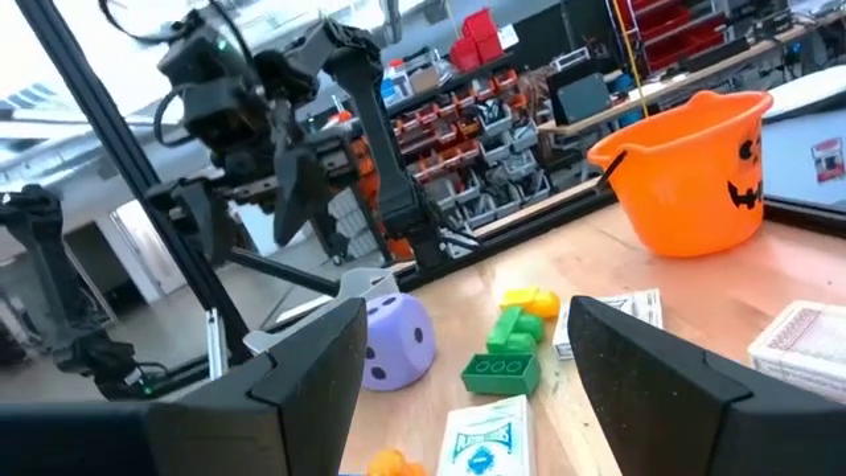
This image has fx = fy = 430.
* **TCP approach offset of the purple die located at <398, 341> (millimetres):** 277
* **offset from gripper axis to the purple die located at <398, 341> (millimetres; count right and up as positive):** (-38, -194)
